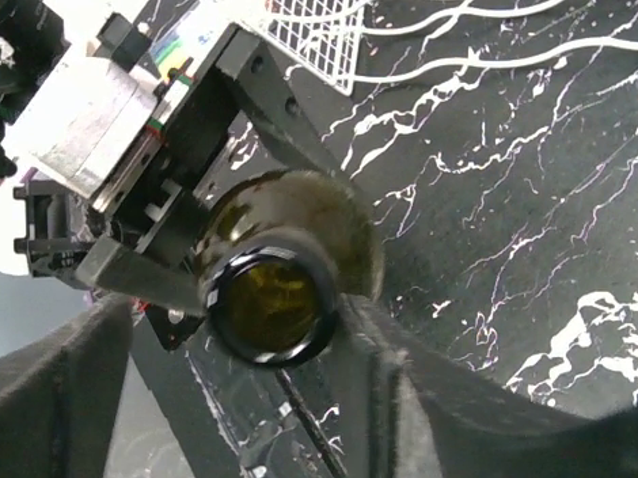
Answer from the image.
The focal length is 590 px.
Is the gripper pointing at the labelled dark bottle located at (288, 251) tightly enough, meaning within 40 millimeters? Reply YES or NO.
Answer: YES
